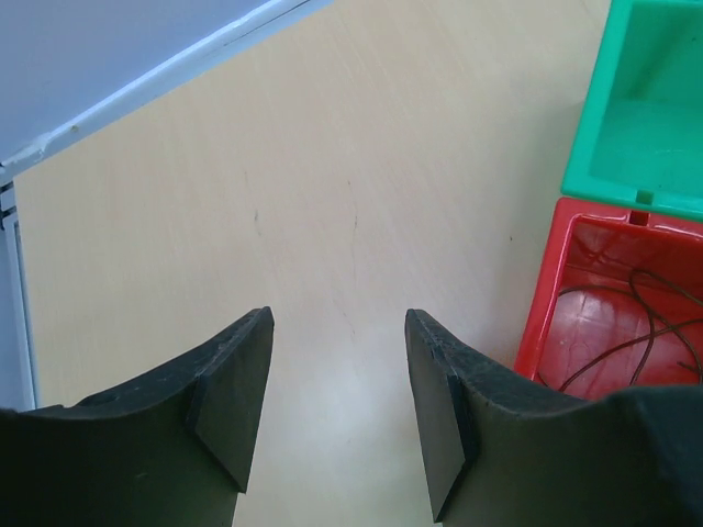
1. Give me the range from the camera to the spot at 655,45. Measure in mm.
240mm.
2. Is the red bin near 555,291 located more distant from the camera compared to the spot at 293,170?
No.
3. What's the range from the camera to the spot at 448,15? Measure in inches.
13.2in.
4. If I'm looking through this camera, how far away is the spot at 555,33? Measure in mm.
309mm.
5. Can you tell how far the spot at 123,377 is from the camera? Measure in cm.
32.7cm.
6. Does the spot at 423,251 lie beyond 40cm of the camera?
No.
